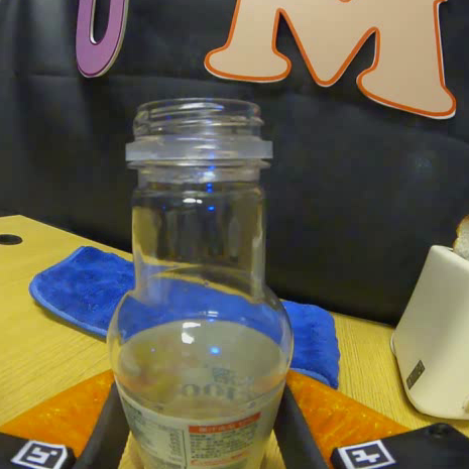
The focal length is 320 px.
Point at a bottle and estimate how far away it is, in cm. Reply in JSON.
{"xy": [199, 332], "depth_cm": 9.0}
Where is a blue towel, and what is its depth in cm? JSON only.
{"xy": [82, 284], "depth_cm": 37.2}
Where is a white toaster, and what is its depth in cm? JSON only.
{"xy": [450, 360], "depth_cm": 20.3}
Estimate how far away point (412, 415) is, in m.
0.222
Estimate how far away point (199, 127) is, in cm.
8.3
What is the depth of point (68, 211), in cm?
62.6
